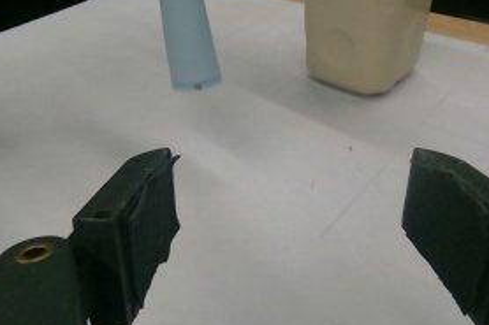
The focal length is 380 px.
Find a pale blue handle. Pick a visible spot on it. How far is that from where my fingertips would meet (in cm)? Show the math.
Where the fingertips would meet: pixel (289, 187), depth ≈ 11.2 cm
Pale blue handle: pixel (189, 41), depth ≈ 21.7 cm
Ahead = object depth - fingertip depth = 21.7 - 11.2 = 10.5 cm
Right of the fingertips ≈ -4.9 cm
Down from the fingertips ≈ -7.7 cm
Total distance = √(ahead² + right² + down²) = √(10.5² + (-4.9)² + (-7.7)²) = 13.9 cm
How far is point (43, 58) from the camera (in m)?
0.422
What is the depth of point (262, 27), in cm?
43.9
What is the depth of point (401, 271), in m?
0.199
